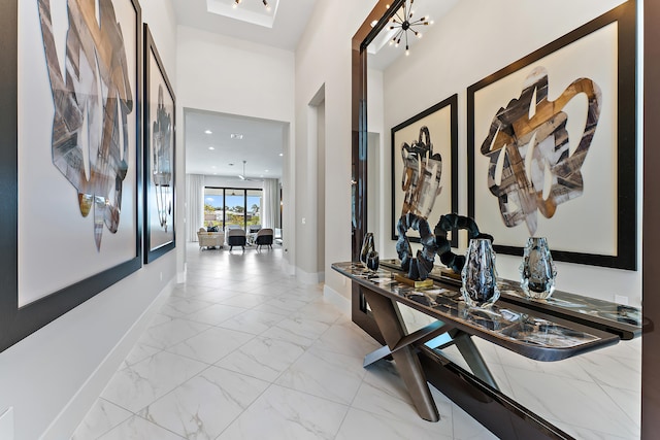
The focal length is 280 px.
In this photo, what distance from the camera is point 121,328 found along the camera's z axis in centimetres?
212

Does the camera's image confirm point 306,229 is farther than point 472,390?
Yes

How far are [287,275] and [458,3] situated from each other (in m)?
4.65

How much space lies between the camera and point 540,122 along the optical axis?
131cm

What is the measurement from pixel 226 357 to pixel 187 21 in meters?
5.19

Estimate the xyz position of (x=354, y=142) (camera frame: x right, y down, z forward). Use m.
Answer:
(0.26, -0.83, 3.02)

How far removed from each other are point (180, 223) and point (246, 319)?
2.63 metres

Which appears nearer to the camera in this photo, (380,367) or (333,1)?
(380,367)

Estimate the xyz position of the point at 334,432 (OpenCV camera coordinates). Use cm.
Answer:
(2, 107, 142)

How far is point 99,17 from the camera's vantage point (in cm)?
168

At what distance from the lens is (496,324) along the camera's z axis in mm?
1078

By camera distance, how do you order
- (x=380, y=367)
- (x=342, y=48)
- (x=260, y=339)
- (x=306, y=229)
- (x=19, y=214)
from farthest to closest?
1. (x=306, y=229)
2. (x=342, y=48)
3. (x=260, y=339)
4. (x=380, y=367)
5. (x=19, y=214)

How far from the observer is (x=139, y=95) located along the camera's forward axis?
2.46m

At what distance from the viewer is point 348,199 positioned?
3.19 metres

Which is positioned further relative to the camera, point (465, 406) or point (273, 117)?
point (273, 117)

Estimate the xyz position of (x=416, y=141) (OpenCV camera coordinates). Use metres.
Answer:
(0.63, -0.58, 2.08)

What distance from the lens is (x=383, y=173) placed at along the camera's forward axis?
2.59 meters

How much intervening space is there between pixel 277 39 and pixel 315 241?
3.70m

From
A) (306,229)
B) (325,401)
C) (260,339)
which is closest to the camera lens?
(325,401)

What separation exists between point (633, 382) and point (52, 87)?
2.51m

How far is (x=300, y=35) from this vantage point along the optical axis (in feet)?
16.3

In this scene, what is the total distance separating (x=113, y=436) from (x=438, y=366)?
1789 millimetres

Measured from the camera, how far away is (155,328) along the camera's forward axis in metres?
2.78
